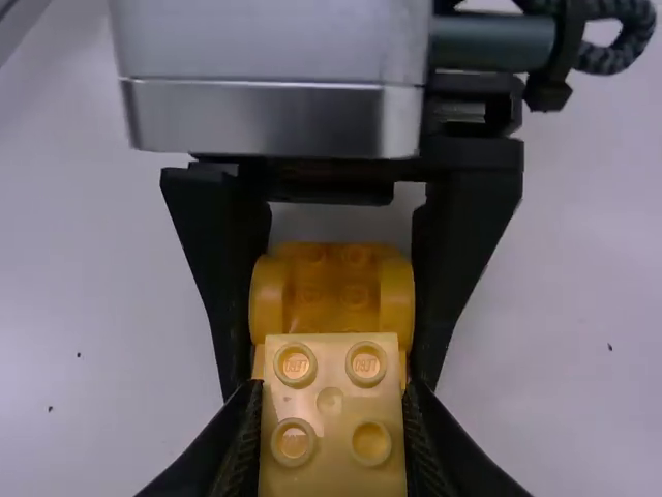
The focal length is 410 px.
**From this vantage point, how far off is the spot at pixel x=54, y=75?
[a] 24.6 cm [b] 37.1 cm [c] 55.9 cm**
[a]

**Say whether the spot at pixel x=31, y=47 sits closer to the lens than the spot at pixel x=500, y=192 does.
[a] Yes [b] No**
[b]

**Measure the spot at pixel x=364, y=451 to the spot at pixel x=144, y=339, straight line.
[a] 70.9 cm [b] 20.6 cm [c] 11.1 cm [d] 38.2 cm**
[c]

**Report the depth value at the spot at pixel x=27, y=138.
[a] 39.1 cm [b] 21.9 cm**
[b]

**camera to the spot at pixel x=364, y=451 distance pls
[a] 8.5 cm [b] 5.1 cm [c] 14.1 cm**
[a]

